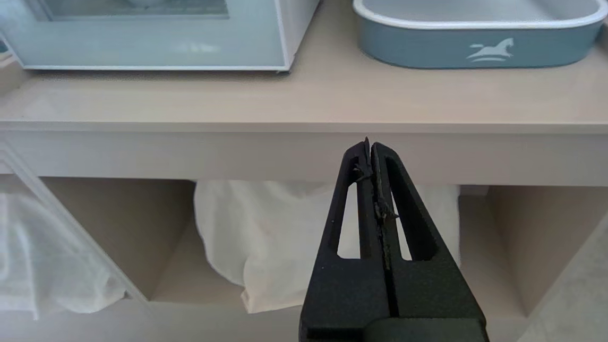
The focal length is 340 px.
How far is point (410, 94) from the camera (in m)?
0.418
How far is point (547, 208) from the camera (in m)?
0.634
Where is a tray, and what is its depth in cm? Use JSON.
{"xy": [437, 24], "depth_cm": 42.3}
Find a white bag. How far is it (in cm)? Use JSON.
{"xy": [260, 217], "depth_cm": 66.5}
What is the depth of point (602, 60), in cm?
46.1
